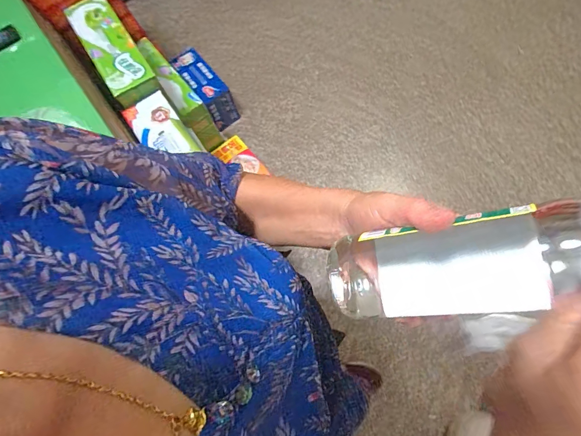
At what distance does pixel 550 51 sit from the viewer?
5.276 feet

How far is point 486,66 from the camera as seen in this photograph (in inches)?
62.64

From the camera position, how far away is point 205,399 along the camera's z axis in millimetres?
208

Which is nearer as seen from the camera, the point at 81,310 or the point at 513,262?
the point at 81,310

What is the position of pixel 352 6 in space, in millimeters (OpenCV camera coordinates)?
(329, -1107, 1751)

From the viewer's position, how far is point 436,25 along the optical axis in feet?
5.336

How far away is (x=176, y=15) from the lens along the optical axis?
1766 millimetres

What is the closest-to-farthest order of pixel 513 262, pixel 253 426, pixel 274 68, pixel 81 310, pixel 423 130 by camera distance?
1. pixel 81 310
2. pixel 253 426
3. pixel 513 262
4. pixel 423 130
5. pixel 274 68

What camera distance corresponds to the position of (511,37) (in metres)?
1.617

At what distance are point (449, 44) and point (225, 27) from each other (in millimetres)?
1102

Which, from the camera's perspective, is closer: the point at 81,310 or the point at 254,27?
the point at 81,310

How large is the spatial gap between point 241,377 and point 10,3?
3.789 feet

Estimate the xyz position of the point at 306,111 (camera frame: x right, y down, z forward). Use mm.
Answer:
(79, -492, 1572)

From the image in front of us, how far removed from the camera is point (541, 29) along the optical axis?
1636mm

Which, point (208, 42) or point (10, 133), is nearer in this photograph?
point (10, 133)

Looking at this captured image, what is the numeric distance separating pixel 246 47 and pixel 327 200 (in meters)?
1.641

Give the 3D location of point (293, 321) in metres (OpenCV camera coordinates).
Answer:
(0.004, 0.080, 0.263)

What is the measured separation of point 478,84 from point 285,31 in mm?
987

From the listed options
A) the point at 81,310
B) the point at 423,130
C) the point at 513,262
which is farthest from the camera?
the point at 423,130

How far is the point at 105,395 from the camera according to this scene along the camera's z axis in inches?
6.89

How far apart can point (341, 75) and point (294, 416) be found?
160.9cm

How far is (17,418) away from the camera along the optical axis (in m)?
0.150

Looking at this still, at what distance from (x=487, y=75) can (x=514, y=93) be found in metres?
0.155
